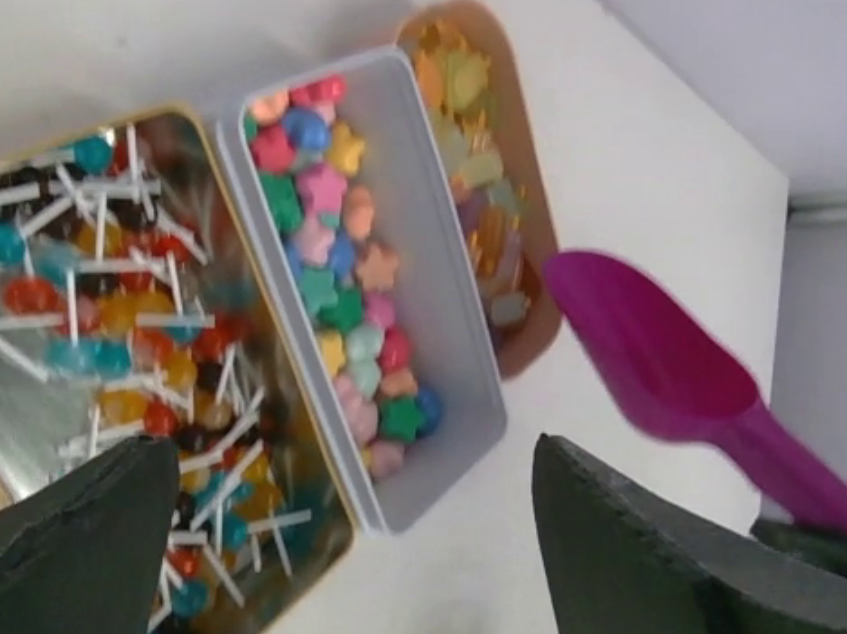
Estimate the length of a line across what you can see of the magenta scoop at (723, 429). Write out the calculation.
Real size ≈ 17.2 cm
Edges: (547, 260), (828, 529)
Apparent size = √((828 − 547)² + (529 − 260)²) = 389 px
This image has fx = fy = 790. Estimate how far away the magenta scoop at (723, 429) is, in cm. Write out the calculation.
Distance = focal length × real size / apparent size = 790 × 17.2 / 389 = 34.9 cm
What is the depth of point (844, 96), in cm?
62.3
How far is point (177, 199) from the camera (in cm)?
29.3
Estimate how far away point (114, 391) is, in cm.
29.4
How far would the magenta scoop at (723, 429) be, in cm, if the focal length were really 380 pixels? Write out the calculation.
Distance = focal length × real size / apparent size = 380 × 17.2 / 389 = 16.8 cm
